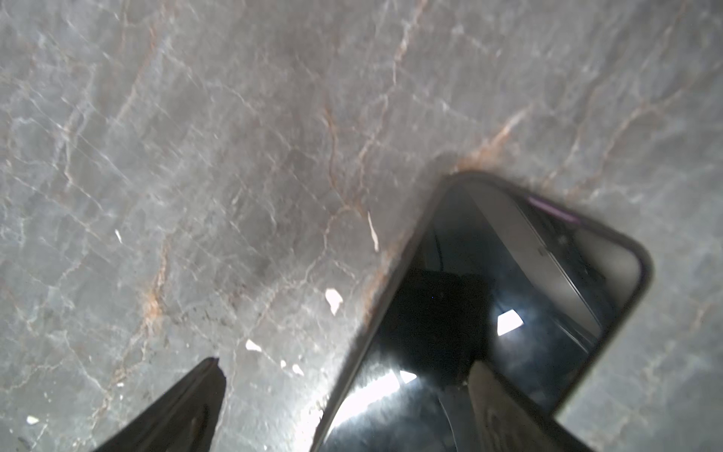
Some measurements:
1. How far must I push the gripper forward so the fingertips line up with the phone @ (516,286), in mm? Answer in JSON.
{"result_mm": 13}
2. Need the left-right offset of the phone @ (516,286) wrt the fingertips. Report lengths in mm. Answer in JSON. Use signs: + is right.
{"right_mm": 62}
